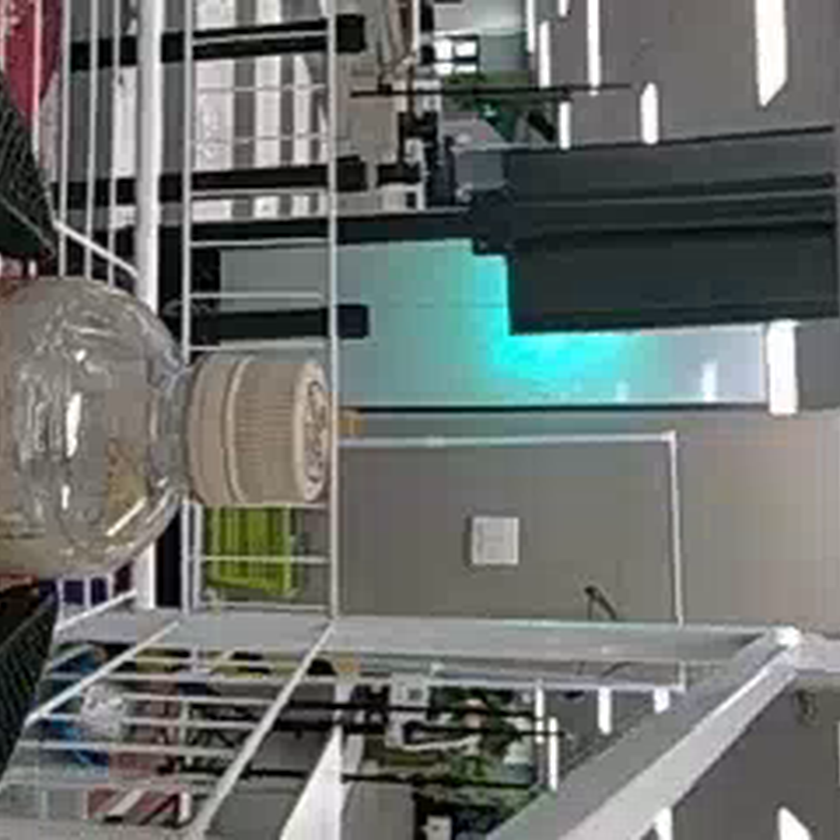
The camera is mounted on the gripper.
Before the grasp: does the ribbed cream cap fit within a 0.016 m grip aperture?
(A) No
(B) Yes
A
If I'm looking through this camera, how far away is the ribbed cream cap?
(A) 0.41 m
(B) 0.14 m
(C) 0.24 m
(D) 0.09 m
B
